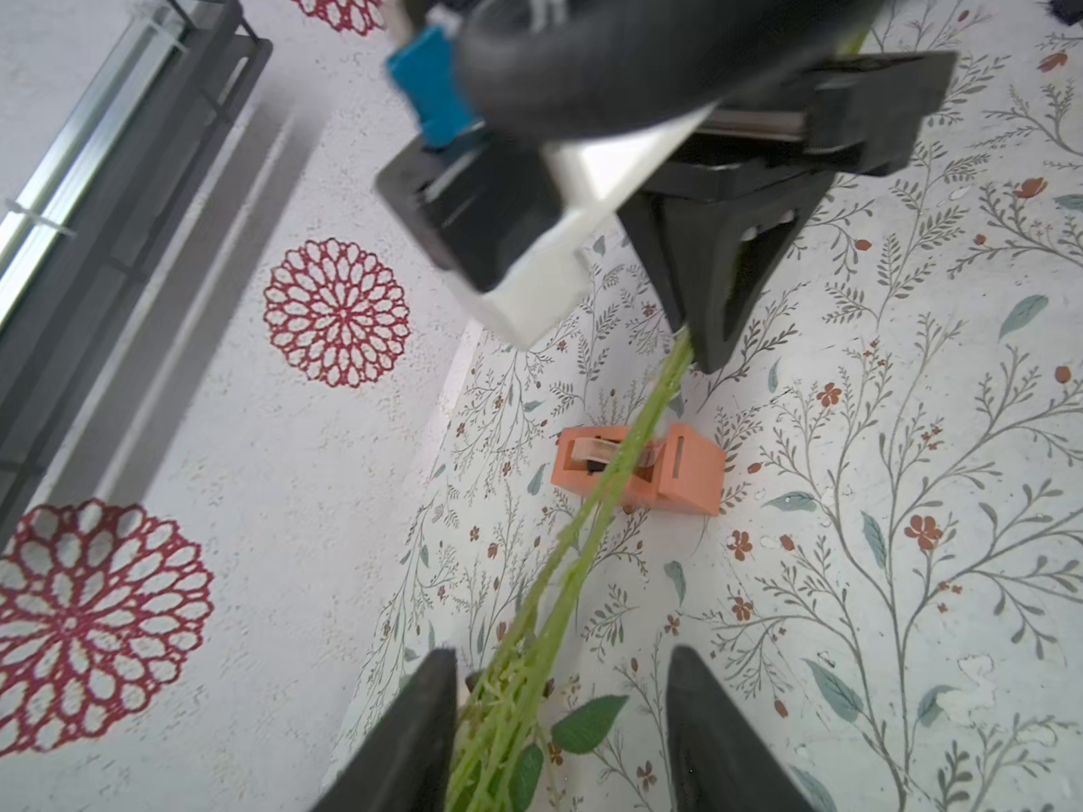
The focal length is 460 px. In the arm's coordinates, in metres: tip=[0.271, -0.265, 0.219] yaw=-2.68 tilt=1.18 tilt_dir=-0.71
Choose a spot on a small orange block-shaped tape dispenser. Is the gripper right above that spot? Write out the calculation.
Small orange block-shaped tape dispenser: pixel (679, 471)
Spot straight below the gripper: (872, 692)
Error right in the picture ~ -0.061 m
Error up in the picture ~ 0.114 m
Picture right, in the arm's axes = (cos(yaw), sin(yaw)) = (cos(-2.68), sin(-2.68)) = (-0.895, -0.445)
Picture up, in the arm's axes = (-sin(yaw), cos(yaw)) = (0.445, -0.895)
Move = error right * picture right + error up * picture up = -0.061 * (-0.895, -0.445) + 0.114 * (0.445, -0.895) = (0.105, -0.075) m
Goal = tip + move = (0.271, -0.265) + (0.105, -0.075) = (0.376, -0.340) m
Length of the move = sqrt(0.105**2 + (-0.075)**2) = 0.129 m
Lined up (within 0.02 m)? 0.129 >= 0.02, so no
